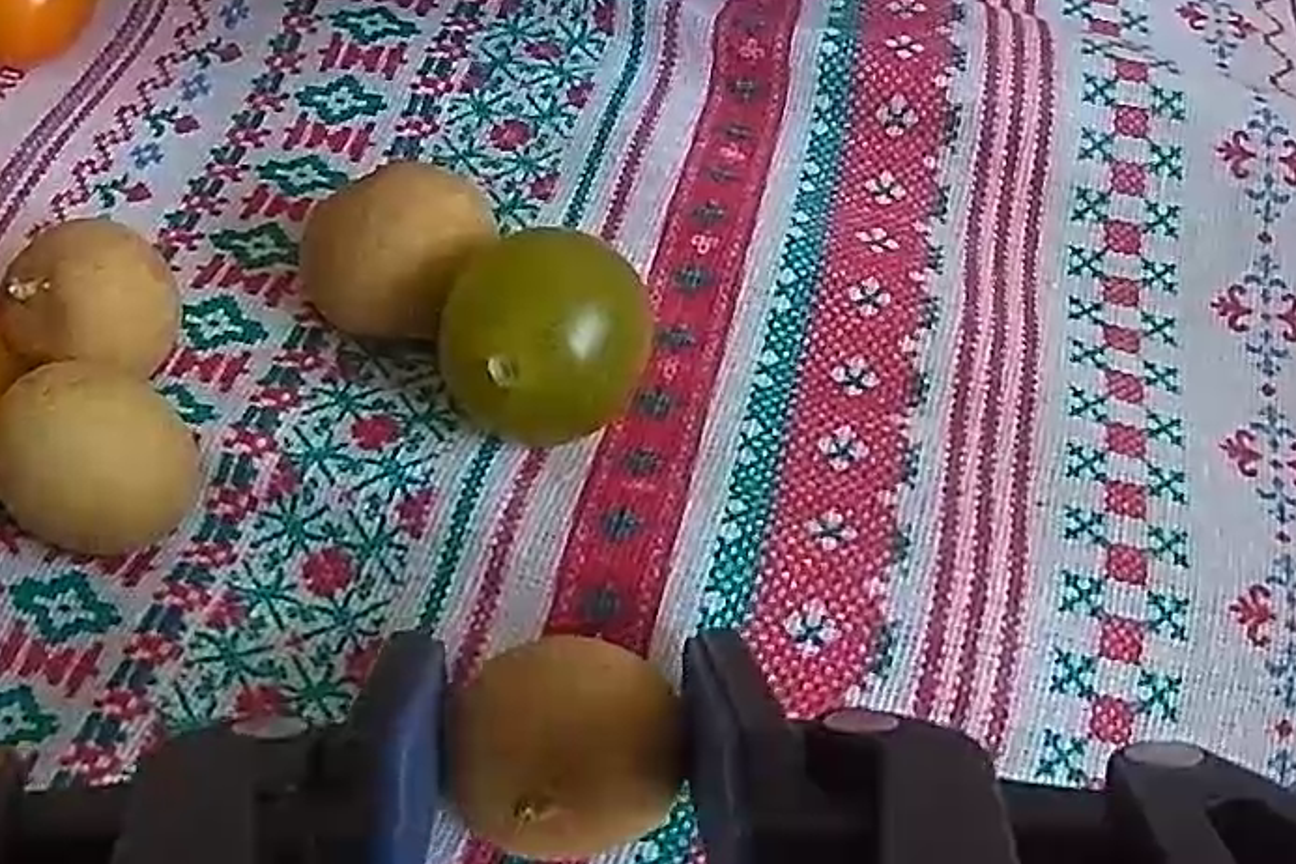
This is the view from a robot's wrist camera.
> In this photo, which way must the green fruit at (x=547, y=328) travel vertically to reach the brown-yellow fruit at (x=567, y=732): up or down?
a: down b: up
a
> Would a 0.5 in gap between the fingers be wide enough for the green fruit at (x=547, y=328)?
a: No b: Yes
a
